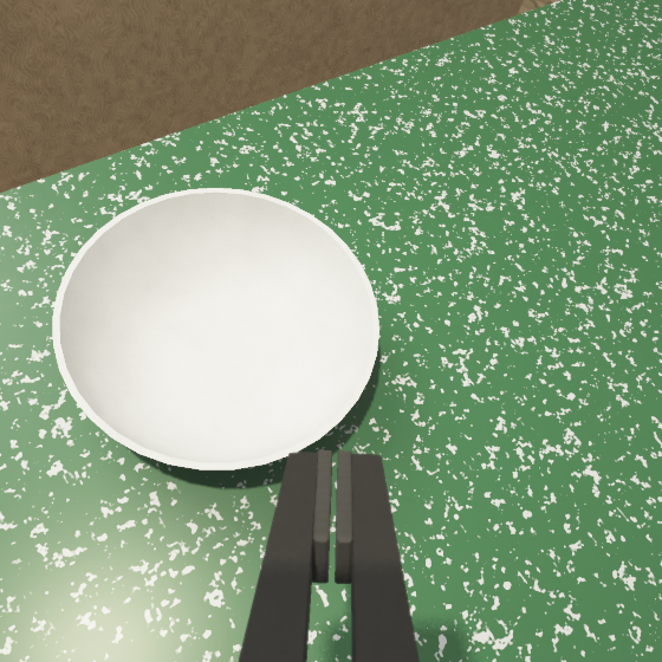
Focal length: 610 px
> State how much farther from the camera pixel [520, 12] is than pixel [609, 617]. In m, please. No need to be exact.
1.61
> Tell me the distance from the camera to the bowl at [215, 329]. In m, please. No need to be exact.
0.32
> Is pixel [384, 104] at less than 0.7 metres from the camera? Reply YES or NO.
YES
